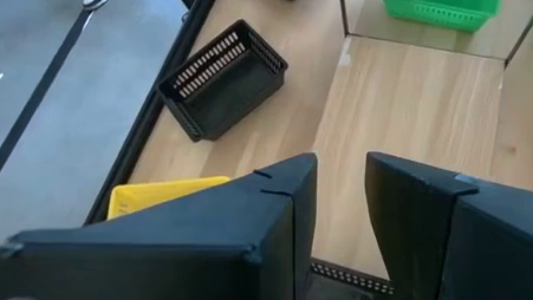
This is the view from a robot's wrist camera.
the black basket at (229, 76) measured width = 6.5 in
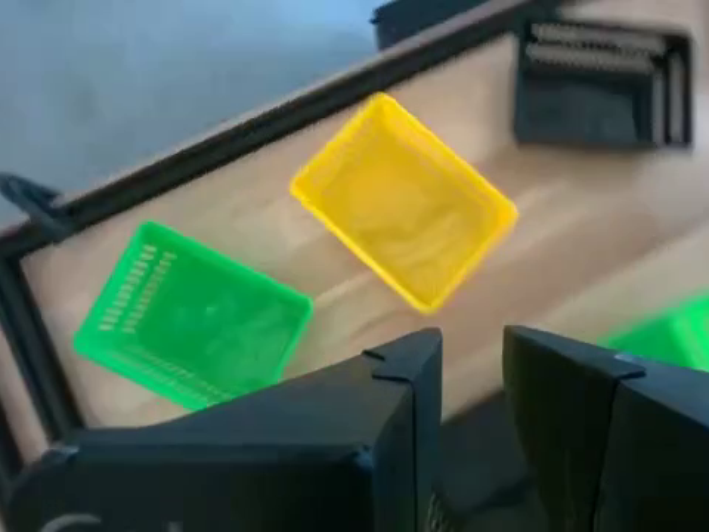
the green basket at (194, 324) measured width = 5.9 in
